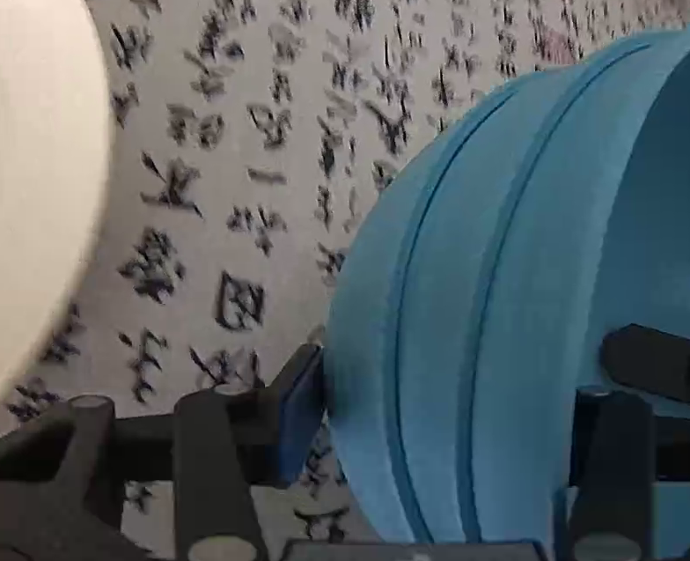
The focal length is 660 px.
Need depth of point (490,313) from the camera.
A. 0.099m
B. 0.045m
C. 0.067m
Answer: A. 0.099m
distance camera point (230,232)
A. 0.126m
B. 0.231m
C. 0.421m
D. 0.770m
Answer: B. 0.231m
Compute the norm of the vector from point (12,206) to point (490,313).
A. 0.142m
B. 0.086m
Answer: A. 0.142m
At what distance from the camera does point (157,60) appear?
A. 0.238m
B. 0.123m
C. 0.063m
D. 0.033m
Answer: A. 0.238m
